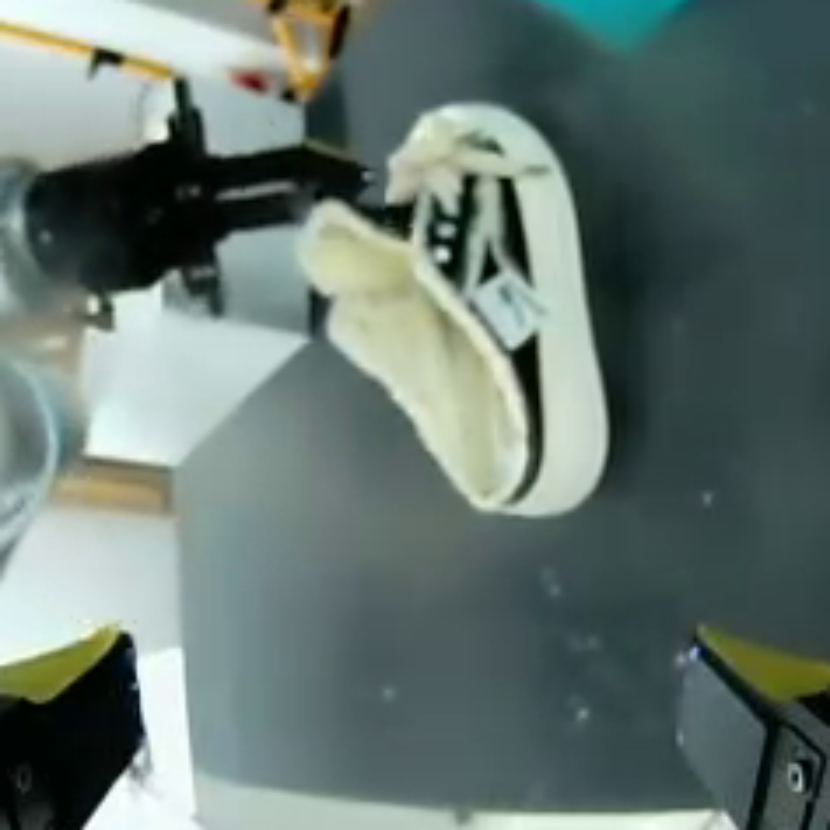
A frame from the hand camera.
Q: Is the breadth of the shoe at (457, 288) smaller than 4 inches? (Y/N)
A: N
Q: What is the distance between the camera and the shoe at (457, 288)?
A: 13.8 inches
